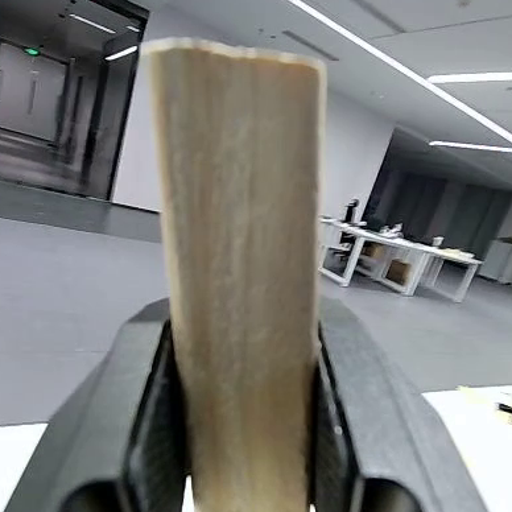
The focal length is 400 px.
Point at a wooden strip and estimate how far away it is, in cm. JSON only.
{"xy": [239, 112], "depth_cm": 5.8}
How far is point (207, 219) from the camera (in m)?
0.06
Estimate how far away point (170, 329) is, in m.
0.07
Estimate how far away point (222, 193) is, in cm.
6.0
